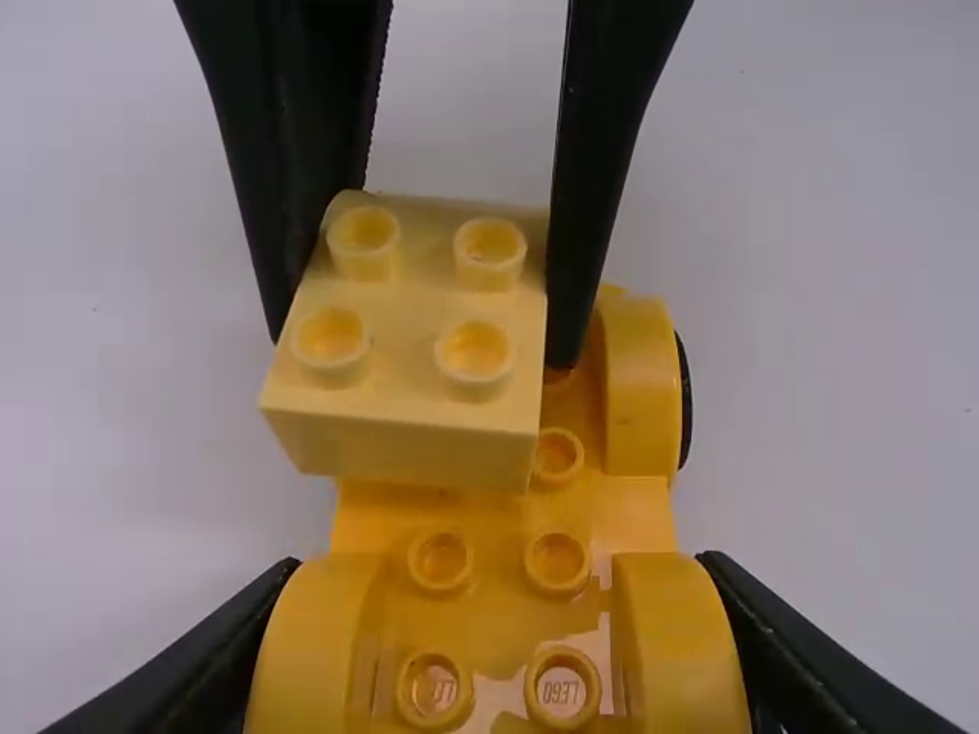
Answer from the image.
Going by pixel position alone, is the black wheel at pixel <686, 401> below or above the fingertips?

Above.

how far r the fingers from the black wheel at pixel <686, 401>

Approx. 42 mm.

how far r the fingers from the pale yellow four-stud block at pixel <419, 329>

Approx. 46 mm.

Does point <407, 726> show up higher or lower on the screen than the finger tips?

Lower.

